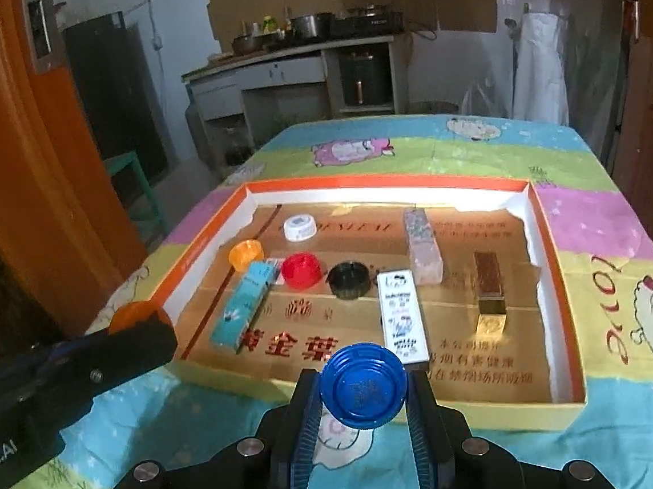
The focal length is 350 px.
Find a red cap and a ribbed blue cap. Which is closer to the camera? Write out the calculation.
Red cap: at (301, 269), depth: about 26.8 cm
Ribbed blue cap: at (365, 391), depth: about 11.6 cm
Depths: 11.6 < 26.8
Answer: ribbed blue cap
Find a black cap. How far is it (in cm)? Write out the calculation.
Position in the image: (347, 280)
Opposite edges: (328, 284), (370, 277)
Apparent size = sqrt((370 - 328)^2 + (284 - 277)^2) = 43 px
True size: about 3.1 cm
Depth = focal length * true size / apparent size = 350 * 3.1 / 43 = 25.2 cm
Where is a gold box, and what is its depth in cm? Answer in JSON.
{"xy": [490, 290], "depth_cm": 22.1}
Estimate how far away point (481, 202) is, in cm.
31.8
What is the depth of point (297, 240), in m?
0.315
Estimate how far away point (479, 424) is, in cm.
16.8
